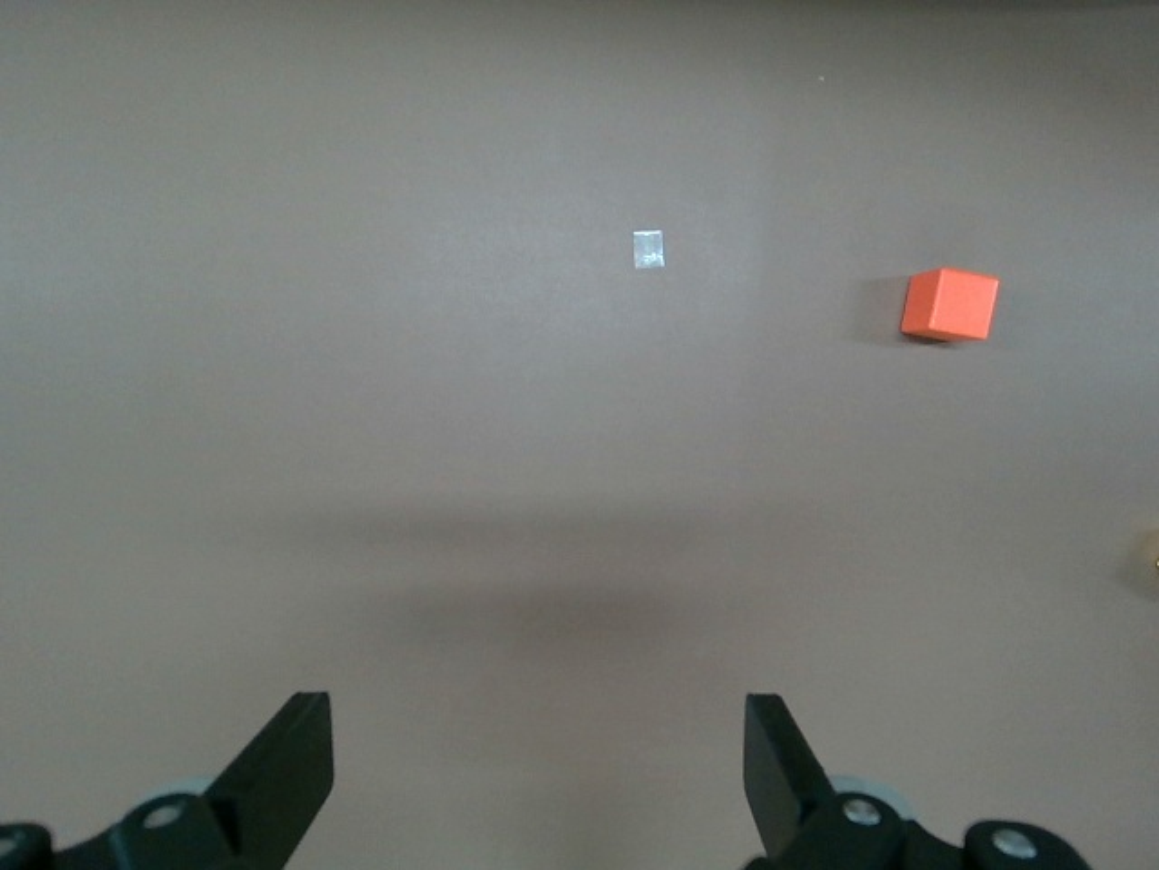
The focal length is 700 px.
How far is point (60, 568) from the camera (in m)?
0.58
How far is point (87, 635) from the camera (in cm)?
59.1
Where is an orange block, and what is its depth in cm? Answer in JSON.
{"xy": [948, 299], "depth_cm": 54.6}
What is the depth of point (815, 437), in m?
0.60
